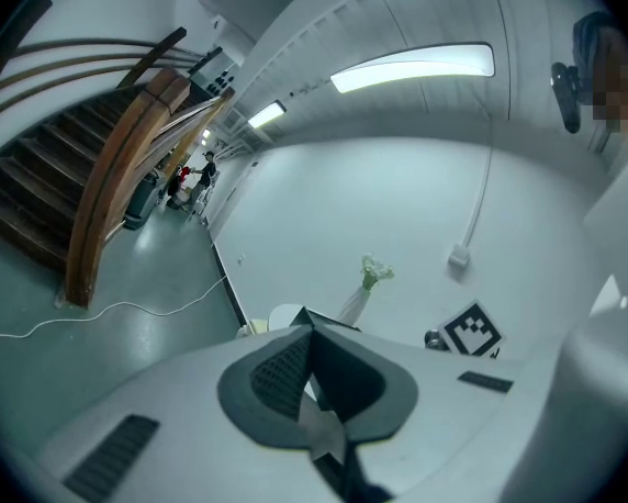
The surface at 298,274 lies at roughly 124.0 cm from the camera.
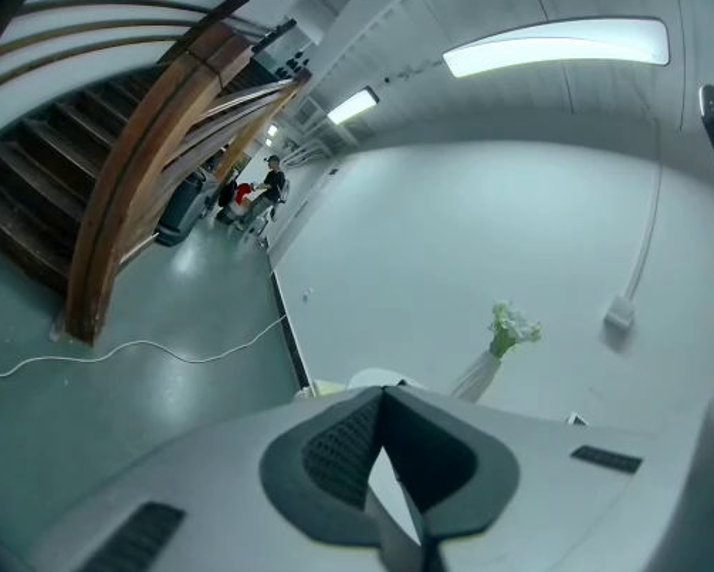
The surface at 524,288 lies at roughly 69.1 cm from the camera.
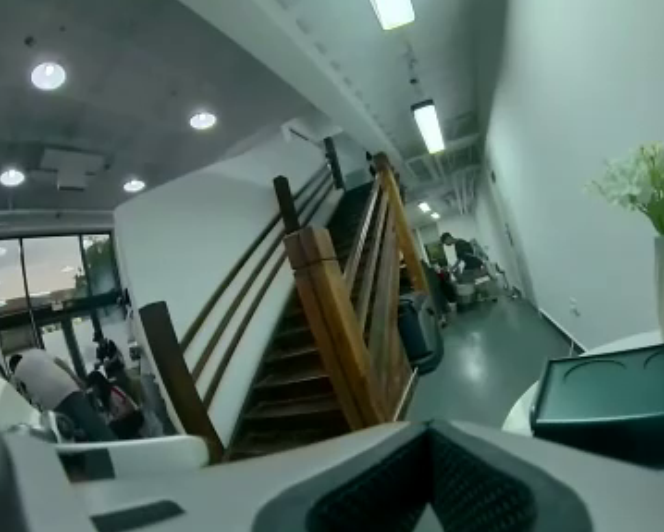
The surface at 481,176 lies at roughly 380.7 cm from the camera.
